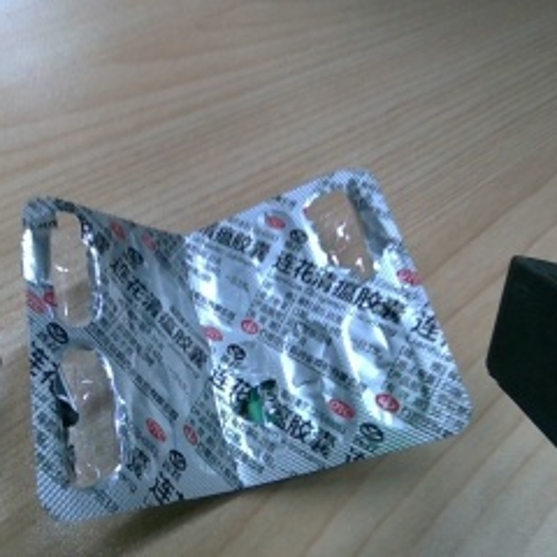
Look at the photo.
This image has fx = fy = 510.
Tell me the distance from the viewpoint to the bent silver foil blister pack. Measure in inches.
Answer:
Approximately 4.2 inches.
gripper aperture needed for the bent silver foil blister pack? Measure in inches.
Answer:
My estimate is 2.8 inches.
